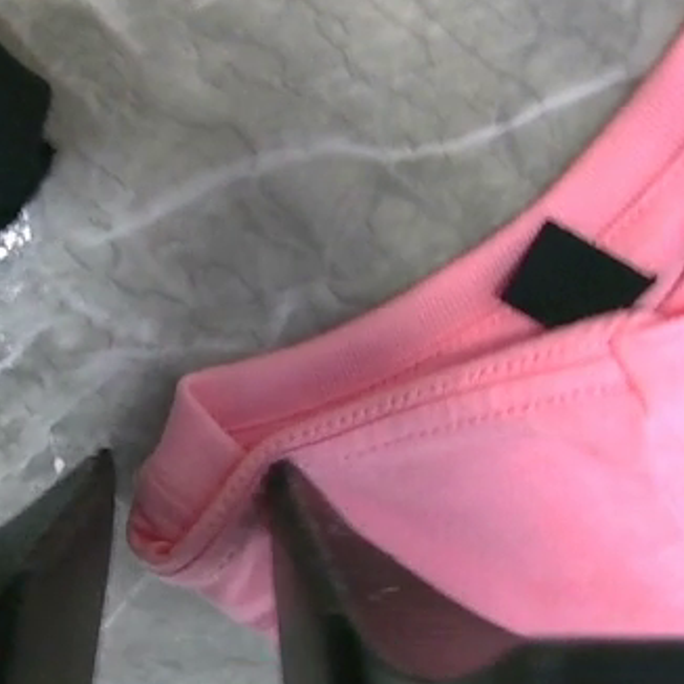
Which direction, right or left, would a robot push the small black tag to get it to the pink cloth at (672, 468)?
right
In the image, should the pink cloth at (672, 468) move up or down to reach the small black tag?
up
